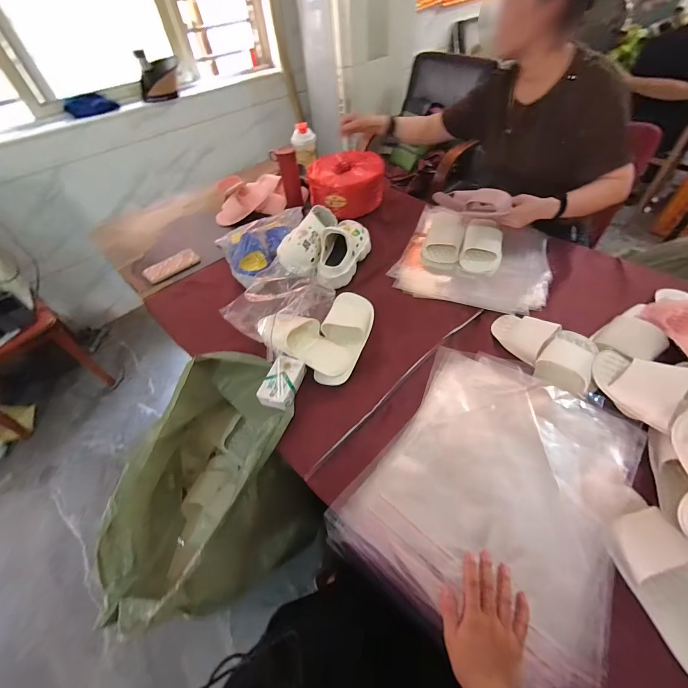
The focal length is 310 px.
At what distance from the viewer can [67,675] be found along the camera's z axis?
2.717 feet

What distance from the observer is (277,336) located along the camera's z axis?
0.677 metres

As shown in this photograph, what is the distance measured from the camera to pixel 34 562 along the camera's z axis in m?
1.042

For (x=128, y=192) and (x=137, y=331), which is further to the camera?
(x=137, y=331)

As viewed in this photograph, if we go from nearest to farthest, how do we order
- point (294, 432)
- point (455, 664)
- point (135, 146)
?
point (455, 664) → point (294, 432) → point (135, 146)

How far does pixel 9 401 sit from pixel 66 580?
733mm

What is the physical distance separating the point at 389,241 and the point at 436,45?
80.61 inches

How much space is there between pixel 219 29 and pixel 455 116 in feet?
4.390

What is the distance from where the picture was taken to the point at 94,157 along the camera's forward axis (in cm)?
130.7

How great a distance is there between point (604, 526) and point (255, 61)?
2272mm

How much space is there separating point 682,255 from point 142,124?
212.7cm

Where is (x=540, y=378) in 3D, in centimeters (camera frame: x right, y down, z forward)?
(39.8, 7.0, 63.5)

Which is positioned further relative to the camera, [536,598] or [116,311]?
[116,311]

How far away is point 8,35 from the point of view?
3.593ft

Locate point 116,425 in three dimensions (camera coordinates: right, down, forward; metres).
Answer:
(-0.923, 0.330, 1.269)

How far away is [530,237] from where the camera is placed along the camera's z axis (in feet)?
3.015

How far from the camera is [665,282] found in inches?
30.03

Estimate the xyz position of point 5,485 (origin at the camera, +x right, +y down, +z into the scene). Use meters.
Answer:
(-1.233, 0.514, 1.141)

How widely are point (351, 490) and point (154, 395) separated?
3.936 feet

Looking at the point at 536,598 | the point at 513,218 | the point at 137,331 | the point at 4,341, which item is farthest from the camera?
the point at 137,331

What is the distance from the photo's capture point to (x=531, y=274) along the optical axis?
818 millimetres

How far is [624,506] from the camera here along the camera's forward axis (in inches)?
18.36

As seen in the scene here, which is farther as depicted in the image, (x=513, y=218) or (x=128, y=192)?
(x=128, y=192)
